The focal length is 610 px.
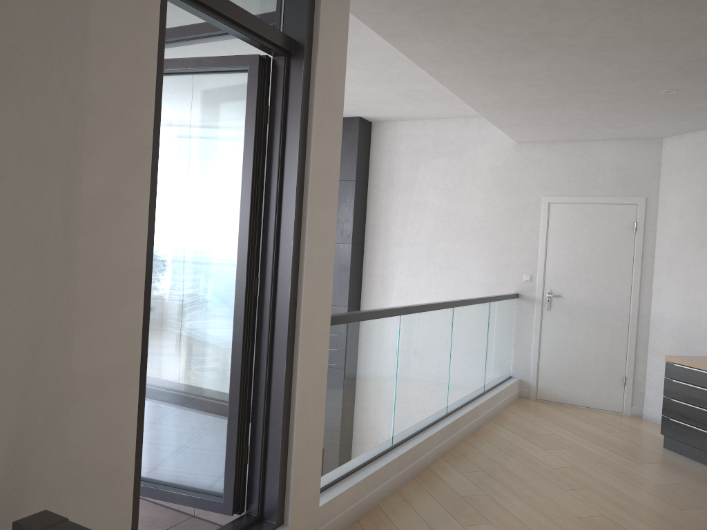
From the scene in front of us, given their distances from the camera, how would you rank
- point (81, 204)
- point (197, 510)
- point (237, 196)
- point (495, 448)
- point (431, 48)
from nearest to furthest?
1. point (81, 204)
2. point (237, 196)
3. point (197, 510)
4. point (431, 48)
5. point (495, 448)

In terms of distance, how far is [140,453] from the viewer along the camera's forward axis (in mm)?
1954

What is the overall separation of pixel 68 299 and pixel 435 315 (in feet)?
10.3

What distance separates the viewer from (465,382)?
16.8 feet

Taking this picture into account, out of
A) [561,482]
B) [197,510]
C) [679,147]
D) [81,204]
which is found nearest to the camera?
[81,204]

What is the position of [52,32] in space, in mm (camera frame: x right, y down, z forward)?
(-583, -451, 1188)

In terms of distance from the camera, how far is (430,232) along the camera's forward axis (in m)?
6.98

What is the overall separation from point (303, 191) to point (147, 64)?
974mm

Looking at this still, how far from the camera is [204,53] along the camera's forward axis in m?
3.05

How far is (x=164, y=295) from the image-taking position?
2.83 meters

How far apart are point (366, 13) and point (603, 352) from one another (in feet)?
14.2

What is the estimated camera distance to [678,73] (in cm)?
393

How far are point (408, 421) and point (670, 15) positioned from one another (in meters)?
2.78

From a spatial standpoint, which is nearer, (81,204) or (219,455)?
(81,204)

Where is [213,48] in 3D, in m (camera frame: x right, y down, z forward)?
(-0.69, -1.07, 3.02)

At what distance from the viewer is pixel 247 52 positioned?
292cm

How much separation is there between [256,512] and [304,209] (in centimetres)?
135

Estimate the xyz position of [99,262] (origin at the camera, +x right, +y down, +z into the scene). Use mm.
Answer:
(-720, -7, 1733)

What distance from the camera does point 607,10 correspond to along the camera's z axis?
3.04 metres

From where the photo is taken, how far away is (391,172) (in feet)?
23.7

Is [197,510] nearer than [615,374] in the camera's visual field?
Yes

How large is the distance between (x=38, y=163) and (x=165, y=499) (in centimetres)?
208

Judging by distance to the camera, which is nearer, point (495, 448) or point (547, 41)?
point (547, 41)
